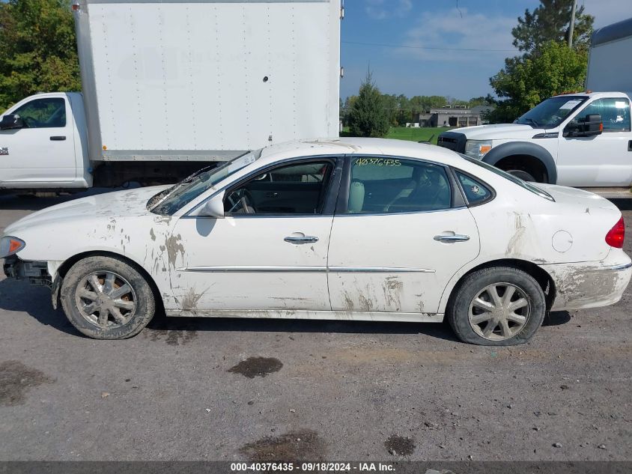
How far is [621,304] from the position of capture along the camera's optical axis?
5.08 metres

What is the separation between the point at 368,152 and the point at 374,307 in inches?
48.5

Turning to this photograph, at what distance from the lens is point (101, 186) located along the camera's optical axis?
921cm

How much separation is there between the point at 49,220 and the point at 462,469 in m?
3.56

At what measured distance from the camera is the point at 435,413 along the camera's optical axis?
330cm

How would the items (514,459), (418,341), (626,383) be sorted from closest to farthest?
(514,459) → (626,383) → (418,341)

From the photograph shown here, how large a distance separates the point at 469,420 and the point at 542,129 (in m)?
6.60

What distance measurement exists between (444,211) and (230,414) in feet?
6.99

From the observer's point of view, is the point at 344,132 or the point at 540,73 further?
the point at 344,132

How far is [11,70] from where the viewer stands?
2096 centimetres

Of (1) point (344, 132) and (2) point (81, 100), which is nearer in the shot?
(2) point (81, 100)

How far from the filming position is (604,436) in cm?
307

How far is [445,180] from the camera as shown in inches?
161

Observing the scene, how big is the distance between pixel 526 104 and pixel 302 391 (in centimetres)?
2233

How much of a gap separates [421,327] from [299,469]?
6.83ft

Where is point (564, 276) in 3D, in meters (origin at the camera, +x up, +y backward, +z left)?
(-0.31, -4.03, -1.93)

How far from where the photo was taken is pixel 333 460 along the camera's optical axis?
288cm

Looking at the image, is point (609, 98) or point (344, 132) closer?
point (609, 98)

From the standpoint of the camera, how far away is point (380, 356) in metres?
4.03

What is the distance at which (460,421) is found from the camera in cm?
322

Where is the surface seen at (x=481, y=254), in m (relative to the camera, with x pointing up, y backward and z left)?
(-0.13, -3.95, -1.26)

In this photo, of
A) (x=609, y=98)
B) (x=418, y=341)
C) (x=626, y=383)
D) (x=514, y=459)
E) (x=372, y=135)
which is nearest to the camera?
(x=514, y=459)

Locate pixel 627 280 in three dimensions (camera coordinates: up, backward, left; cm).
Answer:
(-34, -412, -247)
